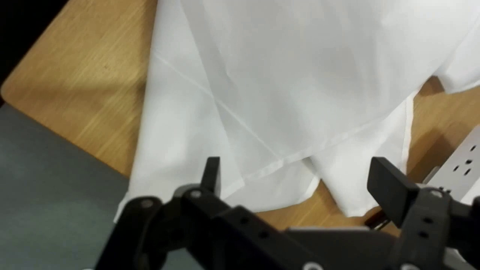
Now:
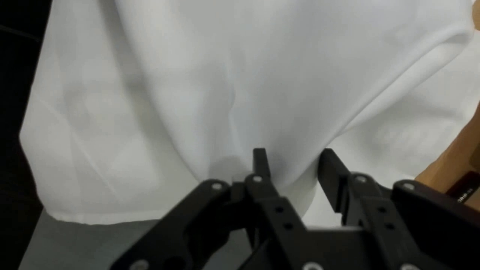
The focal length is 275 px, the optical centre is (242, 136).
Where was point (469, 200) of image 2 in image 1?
[384, 228]
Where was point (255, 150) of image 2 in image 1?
on the gripper
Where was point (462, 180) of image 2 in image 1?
[382, 213]
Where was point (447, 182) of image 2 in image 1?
[371, 212]
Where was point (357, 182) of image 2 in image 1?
on the gripper
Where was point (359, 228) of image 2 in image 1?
on the gripper
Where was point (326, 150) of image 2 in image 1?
on the gripper
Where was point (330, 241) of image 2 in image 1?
on the gripper
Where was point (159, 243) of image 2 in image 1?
on the gripper
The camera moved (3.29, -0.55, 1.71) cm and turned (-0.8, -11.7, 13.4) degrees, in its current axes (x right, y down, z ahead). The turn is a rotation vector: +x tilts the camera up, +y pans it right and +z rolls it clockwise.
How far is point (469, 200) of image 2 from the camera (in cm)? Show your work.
Same point in image 1: (384, 228)
Lens distortion: small
Corrected for the turn = (384, 228) rotated by (0.8, 11.7, -13.4) degrees = (485, 190)
Parallax in x = 485 - 469 = 16 px
Pixels from centre = 485 - 242 = 243 px
Depth = (focal length * move right - pixels from centre * move ahead) / parallax = (275 * 3.29 - 243 * 1.71) / 16 = (904.75 - 415.53) / 16 = 489.22 / 16 = 30.6 cm
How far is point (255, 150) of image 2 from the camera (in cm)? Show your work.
Same point in image 1: it moves with the camera, so can't triangulate
Depth: about 16.1 cm
